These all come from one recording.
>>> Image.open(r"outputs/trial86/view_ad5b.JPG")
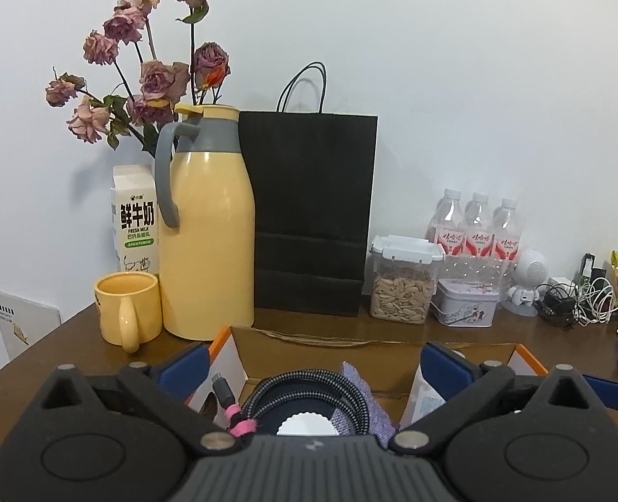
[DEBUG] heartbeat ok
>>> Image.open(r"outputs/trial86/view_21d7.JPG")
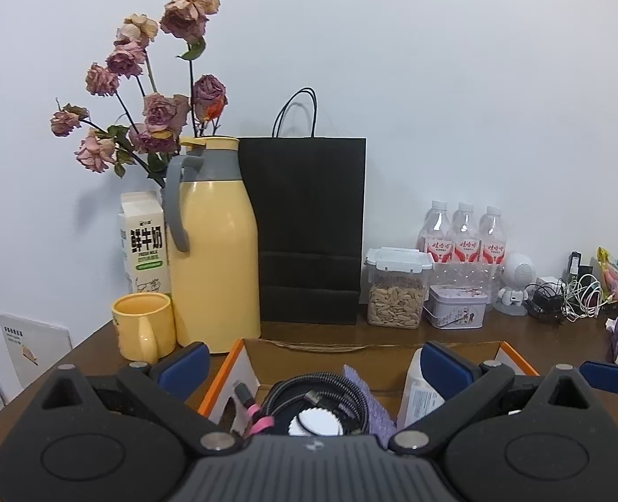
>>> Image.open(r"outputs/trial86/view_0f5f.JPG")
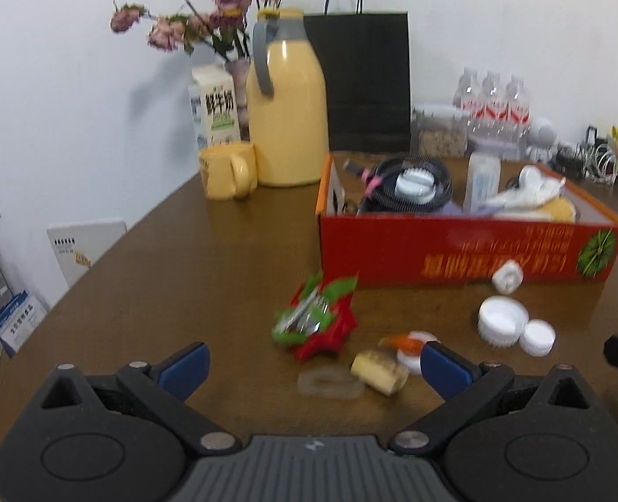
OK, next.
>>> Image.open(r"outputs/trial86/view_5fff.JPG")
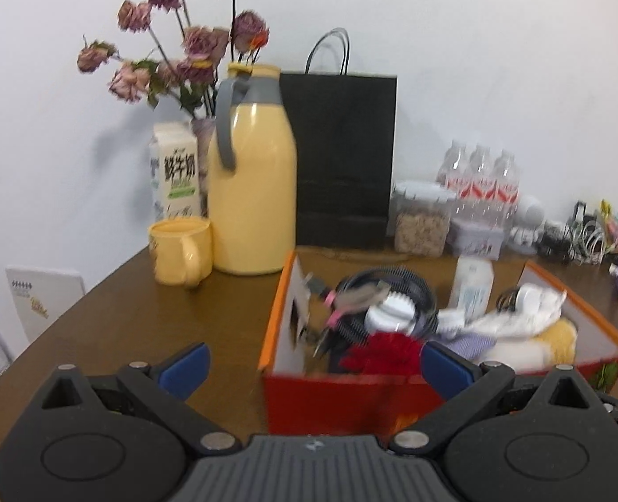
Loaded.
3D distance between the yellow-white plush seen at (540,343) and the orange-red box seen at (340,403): 182 millimeters
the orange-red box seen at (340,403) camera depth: 188 millimeters
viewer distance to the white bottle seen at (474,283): 304 millimeters
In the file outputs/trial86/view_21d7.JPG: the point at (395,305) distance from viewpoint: 550 millimeters
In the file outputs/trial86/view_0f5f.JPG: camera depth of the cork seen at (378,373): 184 millimeters
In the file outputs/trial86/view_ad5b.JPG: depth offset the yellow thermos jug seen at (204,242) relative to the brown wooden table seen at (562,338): -64 millimeters
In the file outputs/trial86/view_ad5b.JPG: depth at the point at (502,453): 47 millimeters
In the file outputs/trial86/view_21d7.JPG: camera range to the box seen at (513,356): 315 millimeters
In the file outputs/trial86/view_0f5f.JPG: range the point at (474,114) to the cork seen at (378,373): 670 millimeters
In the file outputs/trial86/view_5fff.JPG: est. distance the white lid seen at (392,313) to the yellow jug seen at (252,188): 279 millimeters
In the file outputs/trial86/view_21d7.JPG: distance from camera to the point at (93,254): 710 millimeters
